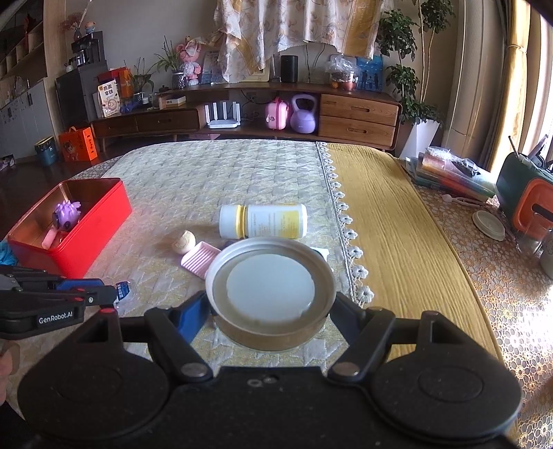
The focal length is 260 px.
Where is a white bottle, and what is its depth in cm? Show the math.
Location: (283, 220)
Edges: (219, 222), (307, 221)
Size in the image = √((307 - 219)² + (222 - 221)²) = 88 px
True size ≈ 10.9 cm
Depth = focal length · true size / size in the image = 260 · 10.9 / 88 = 32.2 cm
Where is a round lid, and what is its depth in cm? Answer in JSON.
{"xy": [488, 223], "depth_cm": 37.1}
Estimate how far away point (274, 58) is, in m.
1.52
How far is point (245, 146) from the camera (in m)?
0.60
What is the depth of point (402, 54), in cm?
121.2
